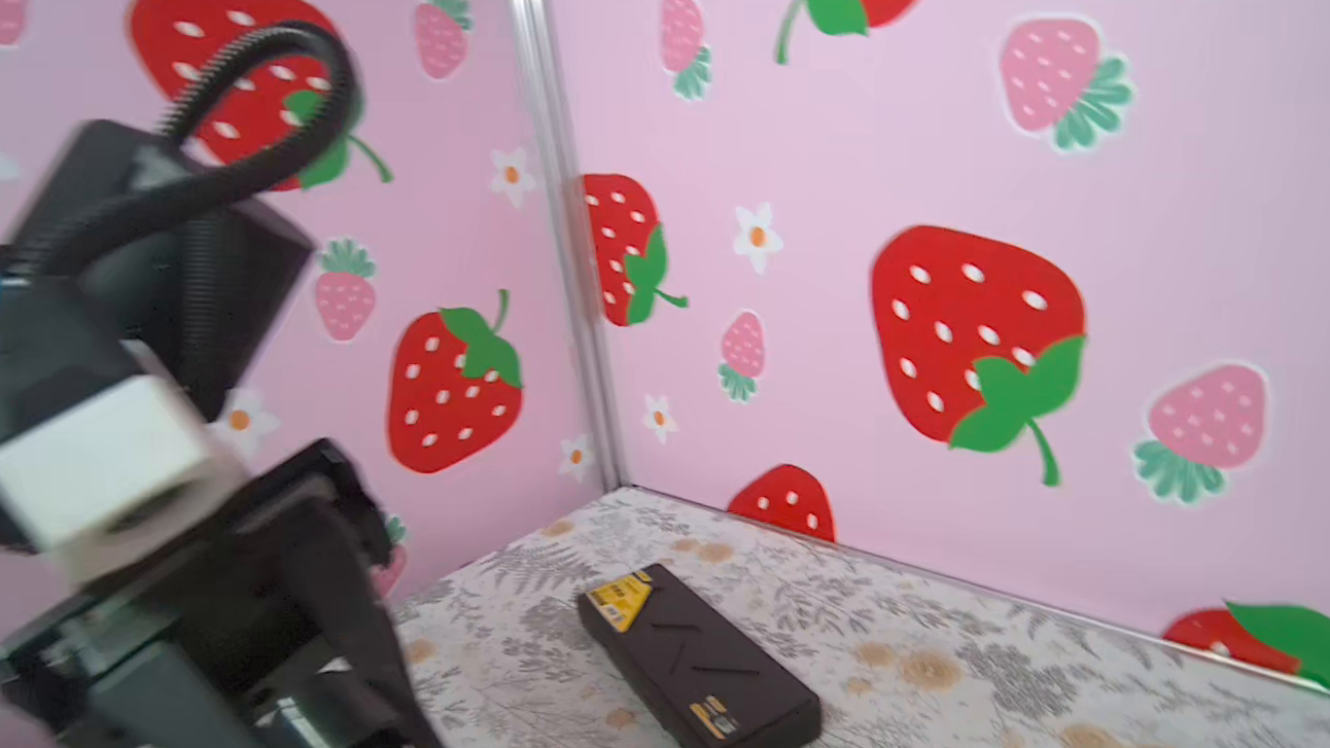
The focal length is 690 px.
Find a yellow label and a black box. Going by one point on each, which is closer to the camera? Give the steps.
Yellow label: pixel (619, 598), depth: about 61.3 cm
Black box: pixel (722, 697), depth: about 47.3 cm
Compare the depths: 47.3 < 61.3
Answer: black box
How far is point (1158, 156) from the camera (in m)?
0.437
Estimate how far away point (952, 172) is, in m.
0.532
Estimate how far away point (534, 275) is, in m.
0.864
